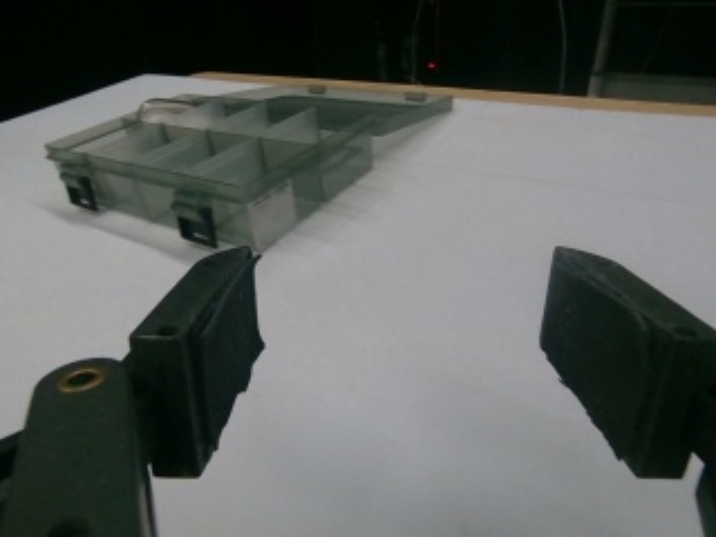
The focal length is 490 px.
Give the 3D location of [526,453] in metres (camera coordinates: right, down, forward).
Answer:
(0.055, 0.060, 0.156)

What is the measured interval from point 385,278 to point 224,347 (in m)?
0.164

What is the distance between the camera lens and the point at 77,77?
0.909 meters

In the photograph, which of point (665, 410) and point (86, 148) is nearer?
point (665, 410)

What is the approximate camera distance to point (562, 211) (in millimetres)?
279

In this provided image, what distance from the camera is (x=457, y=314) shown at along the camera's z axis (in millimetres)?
215

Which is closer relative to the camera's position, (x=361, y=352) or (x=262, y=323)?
(x=361, y=352)

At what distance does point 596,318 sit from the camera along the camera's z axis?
83 millimetres

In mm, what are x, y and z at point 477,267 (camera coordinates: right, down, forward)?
(60, -1, 242)

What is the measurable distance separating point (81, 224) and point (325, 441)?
0.248 m

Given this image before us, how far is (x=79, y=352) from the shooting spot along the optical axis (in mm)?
218

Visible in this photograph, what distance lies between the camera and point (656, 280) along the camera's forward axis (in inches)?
8.68

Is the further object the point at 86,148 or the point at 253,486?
the point at 86,148

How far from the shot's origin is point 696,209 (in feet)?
0.876

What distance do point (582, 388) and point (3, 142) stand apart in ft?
1.935

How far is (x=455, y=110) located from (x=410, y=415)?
338mm

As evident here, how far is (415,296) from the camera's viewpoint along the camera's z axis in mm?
228

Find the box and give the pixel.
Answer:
[224,153]
